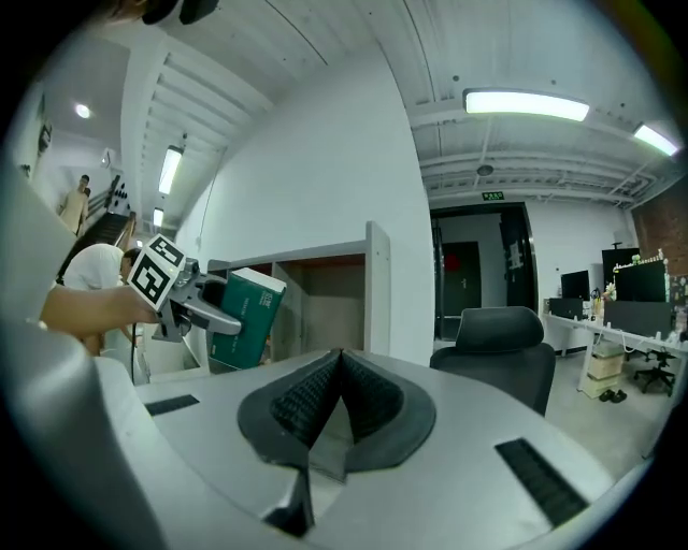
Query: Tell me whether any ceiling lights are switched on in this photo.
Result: Yes, several are on.
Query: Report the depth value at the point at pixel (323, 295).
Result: 474 mm
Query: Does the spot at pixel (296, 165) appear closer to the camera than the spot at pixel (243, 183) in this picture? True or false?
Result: True
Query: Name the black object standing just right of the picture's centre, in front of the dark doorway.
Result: It is a black office chair with a headrest.
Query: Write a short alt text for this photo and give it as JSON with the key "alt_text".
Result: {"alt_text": "Fisheye view from a gripper in a white-walled office, with another gripper holding a green book near a shelving unit"}
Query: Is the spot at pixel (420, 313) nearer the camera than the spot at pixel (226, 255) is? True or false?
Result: True
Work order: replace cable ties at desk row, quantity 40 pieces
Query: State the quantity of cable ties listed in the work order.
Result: The work order lists 40 pieces.
